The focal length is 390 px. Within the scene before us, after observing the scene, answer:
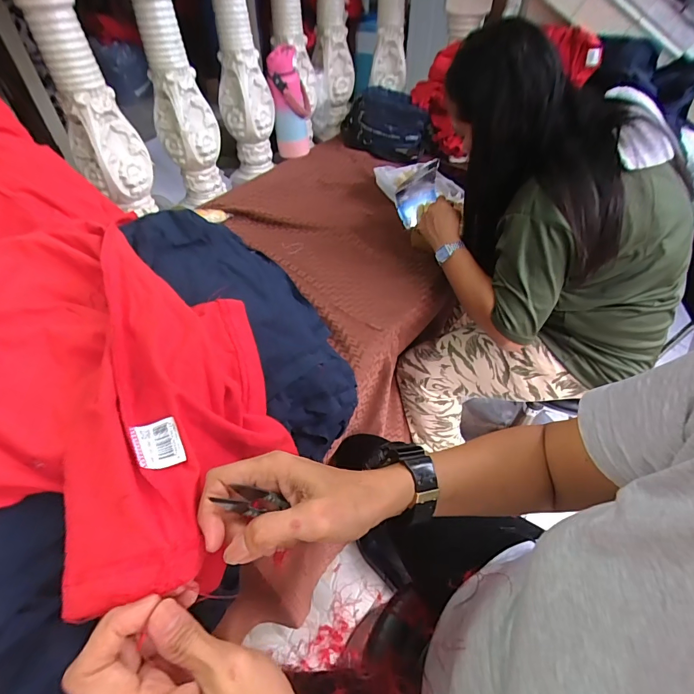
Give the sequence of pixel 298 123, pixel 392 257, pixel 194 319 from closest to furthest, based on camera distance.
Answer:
pixel 194 319 < pixel 392 257 < pixel 298 123

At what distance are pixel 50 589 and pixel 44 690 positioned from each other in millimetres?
64

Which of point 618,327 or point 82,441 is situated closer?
point 82,441

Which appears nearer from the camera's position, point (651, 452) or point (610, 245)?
point (651, 452)

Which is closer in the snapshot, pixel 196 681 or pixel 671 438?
pixel 196 681

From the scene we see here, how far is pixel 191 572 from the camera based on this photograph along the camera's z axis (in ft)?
0.775

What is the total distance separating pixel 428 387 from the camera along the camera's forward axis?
886mm

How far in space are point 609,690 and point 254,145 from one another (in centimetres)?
120.3

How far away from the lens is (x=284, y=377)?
390mm

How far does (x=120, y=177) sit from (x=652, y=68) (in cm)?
135.6

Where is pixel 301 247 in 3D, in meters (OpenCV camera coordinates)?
(-0.104, -0.231, 0.894)

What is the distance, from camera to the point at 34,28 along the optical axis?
2.123ft

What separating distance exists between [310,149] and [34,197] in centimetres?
81.9

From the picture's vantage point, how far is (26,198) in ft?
1.850

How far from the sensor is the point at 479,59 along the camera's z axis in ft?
1.997

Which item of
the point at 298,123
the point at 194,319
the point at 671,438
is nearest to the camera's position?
the point at 671,438

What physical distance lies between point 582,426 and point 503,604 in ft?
0.579

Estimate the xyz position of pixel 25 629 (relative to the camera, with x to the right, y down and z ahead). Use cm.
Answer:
(-20.9, 18.4, 25.1)

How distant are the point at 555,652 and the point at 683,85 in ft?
4.624

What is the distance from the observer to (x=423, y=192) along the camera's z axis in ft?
2.999

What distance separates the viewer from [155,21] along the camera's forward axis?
0.767 m

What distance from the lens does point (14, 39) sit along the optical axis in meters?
0.838

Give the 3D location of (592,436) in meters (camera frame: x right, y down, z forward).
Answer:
(0.196, 0.071, 0.307)
